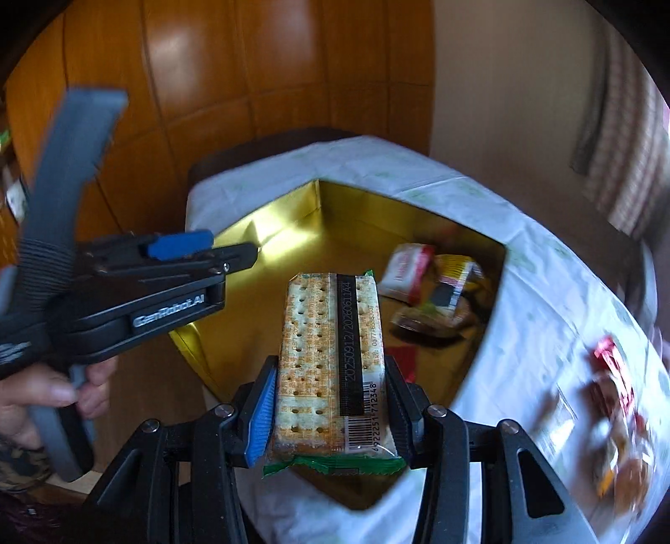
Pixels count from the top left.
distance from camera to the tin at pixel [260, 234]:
320 mm
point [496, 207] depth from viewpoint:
372 mm
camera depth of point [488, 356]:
202 mm
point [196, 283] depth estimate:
96 mm
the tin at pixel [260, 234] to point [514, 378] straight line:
333 mm
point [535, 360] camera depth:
192 mm
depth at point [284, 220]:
340 mm
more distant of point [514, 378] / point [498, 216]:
point [498, 216]
